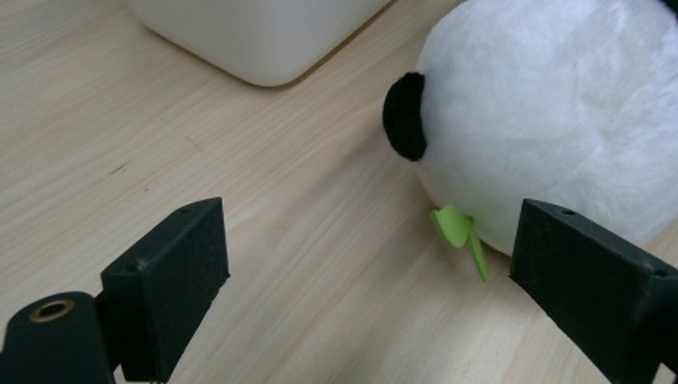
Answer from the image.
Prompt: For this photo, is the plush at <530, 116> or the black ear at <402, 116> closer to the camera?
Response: plush

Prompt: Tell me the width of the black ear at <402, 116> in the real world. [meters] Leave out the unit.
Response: 0.016

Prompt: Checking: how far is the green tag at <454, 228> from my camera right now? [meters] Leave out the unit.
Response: 0.148

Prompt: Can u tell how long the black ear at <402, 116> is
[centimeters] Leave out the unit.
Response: 3.7

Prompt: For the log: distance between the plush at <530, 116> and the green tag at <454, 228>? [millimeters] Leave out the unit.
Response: 53

